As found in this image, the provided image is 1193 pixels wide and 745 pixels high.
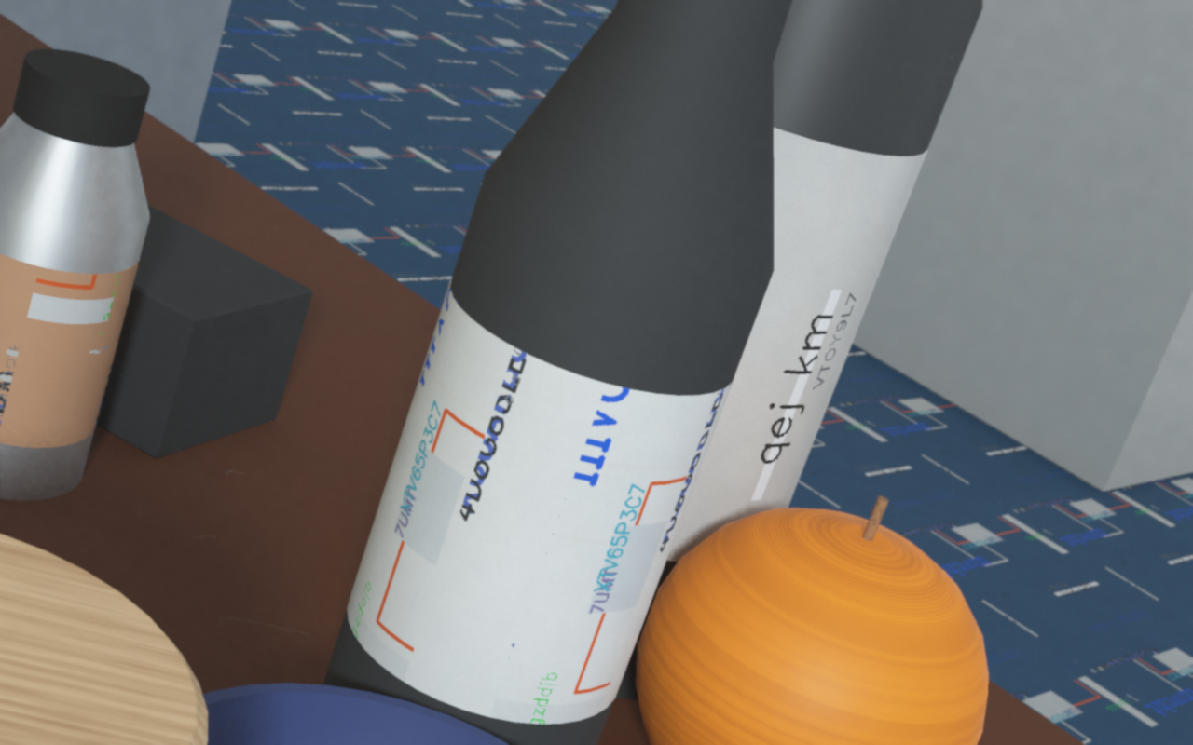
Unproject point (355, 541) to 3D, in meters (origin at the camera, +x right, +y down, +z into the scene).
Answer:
(-0.064, 0.045, 0.574)

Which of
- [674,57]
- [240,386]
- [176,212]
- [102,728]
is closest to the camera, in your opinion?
[102,728]

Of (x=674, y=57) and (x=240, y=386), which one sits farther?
(x=240, y=386)

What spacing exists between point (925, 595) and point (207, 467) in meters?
0.210

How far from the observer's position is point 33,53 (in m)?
0.518

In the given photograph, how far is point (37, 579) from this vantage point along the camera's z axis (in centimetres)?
29.6

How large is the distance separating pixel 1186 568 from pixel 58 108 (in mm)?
2878

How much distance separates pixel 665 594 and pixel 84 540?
0.478 feet

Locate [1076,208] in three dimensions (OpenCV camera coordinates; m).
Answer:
(0.747, -0.256, 3.373)

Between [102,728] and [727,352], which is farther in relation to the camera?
[727,352]

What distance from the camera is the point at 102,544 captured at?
53.0cm

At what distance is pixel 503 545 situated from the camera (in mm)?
419

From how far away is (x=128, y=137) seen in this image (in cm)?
51.7

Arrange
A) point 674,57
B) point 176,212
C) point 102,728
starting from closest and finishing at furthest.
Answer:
point 102,728 → point 674,57 → point 176,212

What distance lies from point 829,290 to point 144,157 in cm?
37.6

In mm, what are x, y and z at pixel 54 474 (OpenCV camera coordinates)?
(-135, 25, 540)

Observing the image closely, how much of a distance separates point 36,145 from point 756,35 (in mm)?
194

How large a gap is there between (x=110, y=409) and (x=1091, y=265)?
292.5 centimetres

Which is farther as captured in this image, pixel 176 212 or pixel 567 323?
pixel 176 212

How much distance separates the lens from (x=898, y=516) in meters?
3.008

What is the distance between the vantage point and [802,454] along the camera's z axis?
54.0 cm

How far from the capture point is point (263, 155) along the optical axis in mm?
3586

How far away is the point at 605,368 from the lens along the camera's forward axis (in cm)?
40.6
